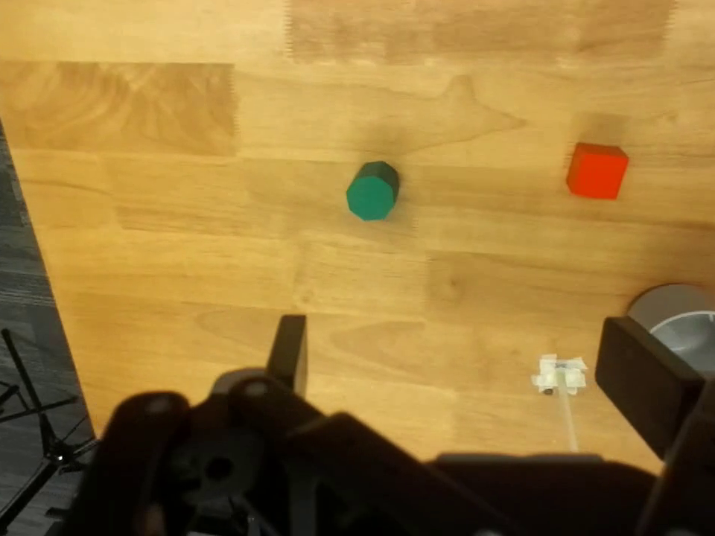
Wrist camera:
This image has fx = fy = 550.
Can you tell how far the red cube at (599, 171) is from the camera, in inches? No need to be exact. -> Approx. 16 inches
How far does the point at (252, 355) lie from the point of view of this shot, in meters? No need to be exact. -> Approx. 0.57 meters
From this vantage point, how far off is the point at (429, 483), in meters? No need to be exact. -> Approx. 0.08 meters
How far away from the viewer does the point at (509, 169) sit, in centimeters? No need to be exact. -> Approx. 44 centimeters
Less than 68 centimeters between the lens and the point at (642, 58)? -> Yes
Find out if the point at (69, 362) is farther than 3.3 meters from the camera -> No
